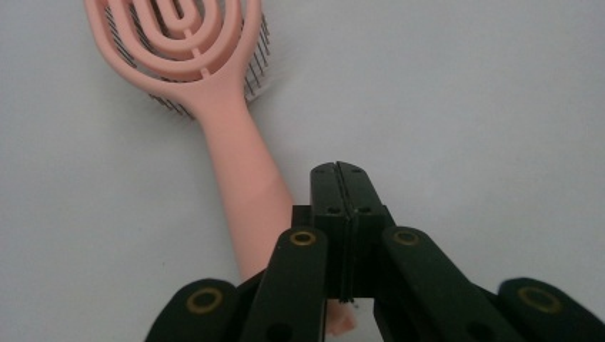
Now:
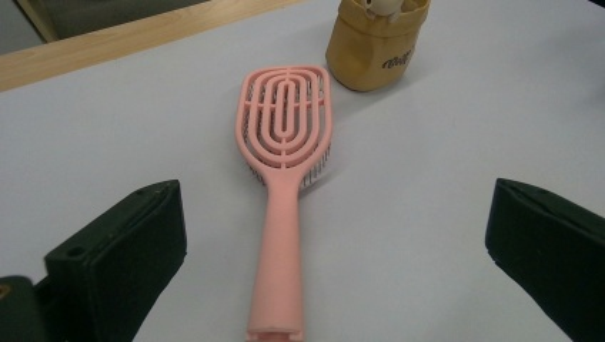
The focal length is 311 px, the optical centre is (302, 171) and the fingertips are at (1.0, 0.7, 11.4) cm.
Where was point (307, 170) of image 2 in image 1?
[245, 63]
